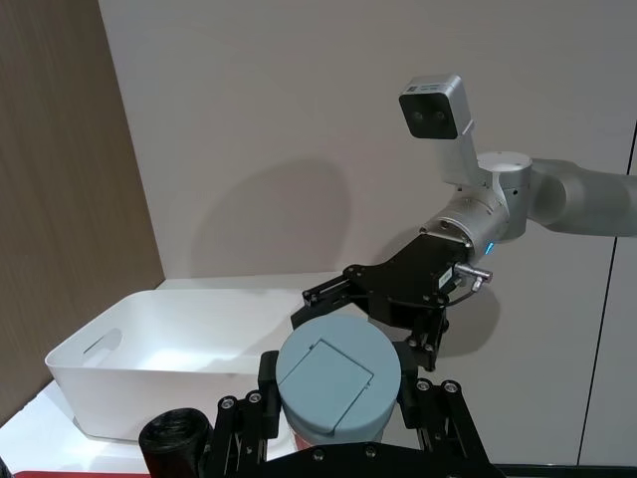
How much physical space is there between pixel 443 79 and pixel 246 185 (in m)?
0.608

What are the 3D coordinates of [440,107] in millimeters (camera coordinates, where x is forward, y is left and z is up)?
(280, -86, 91)

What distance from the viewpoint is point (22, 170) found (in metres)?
0.571

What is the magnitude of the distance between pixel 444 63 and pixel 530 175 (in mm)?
430

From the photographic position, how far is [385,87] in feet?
2.432

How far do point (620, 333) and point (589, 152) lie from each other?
0.427 meters

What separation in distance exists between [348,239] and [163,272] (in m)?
0.448

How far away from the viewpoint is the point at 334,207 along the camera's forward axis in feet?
2.725

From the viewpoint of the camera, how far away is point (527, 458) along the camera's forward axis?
1.013 metres

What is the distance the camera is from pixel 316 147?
792 millimetres

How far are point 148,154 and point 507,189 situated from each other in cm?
73.0

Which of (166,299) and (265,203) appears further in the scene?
(265,203)

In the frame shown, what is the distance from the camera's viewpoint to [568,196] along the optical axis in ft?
1.220

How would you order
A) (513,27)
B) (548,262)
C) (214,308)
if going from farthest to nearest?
(548,262) → (513,27) → (214,308)

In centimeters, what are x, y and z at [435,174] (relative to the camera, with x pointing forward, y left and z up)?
(78.7, -23.1, 11.9)

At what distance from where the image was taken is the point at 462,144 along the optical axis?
0.302 meters

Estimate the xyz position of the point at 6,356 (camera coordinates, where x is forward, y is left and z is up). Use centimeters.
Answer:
(53.9, 43.5, -16.9)

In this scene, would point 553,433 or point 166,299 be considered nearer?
point 166,299

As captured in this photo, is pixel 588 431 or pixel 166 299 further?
pixel 588 431

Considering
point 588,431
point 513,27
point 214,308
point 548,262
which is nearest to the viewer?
point 214,308

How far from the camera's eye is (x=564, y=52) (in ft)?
2.274

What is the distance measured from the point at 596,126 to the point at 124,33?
91.8 cm

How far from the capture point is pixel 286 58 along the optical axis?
740 mm
